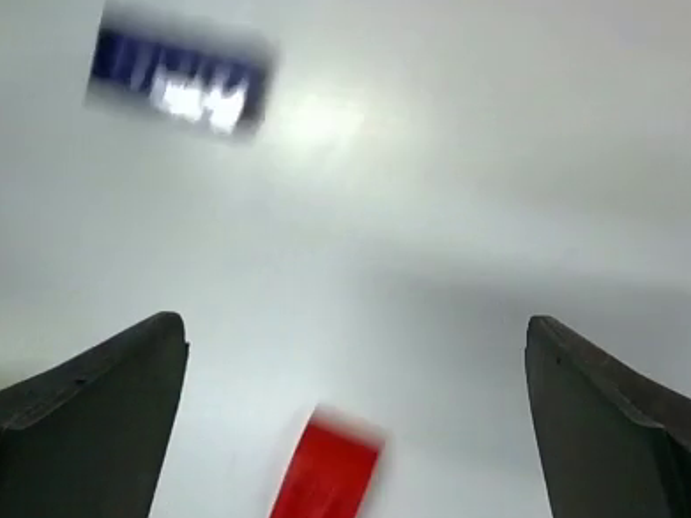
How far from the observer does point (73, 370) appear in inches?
4.33

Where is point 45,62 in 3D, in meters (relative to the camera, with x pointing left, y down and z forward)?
(0.121, -0.079, 0.283)

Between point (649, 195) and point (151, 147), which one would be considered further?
point (151, 147)

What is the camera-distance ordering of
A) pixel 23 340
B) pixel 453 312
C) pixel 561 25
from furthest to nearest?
pixel 23 340 → pixel 453 312 → pixel 561 25

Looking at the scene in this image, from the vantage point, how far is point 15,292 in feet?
0.986

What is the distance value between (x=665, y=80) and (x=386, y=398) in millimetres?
159

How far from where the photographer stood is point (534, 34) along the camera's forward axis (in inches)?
9.76

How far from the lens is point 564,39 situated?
0.246 m

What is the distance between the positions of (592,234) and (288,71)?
131mm

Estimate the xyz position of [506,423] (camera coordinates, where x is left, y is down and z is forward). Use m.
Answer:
(-0.063, 0.064, 0.270)

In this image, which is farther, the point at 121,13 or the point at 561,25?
the point at 121,13

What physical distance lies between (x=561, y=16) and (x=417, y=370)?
143 millimetres

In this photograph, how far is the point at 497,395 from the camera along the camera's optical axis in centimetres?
26.9

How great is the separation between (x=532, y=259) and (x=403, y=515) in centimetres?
11.7

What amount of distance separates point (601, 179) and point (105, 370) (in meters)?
0.198

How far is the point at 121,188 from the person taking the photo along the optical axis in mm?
285

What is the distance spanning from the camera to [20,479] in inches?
3.40

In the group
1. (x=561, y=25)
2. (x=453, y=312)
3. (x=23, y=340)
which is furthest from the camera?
(x=23, y=340)

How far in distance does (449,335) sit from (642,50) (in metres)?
0.127

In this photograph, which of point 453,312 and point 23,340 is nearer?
point 453,312

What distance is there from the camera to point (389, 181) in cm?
26.5

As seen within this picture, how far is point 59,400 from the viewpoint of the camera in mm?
98

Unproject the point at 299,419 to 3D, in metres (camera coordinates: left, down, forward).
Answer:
(0.018, 0.065, 0.286)
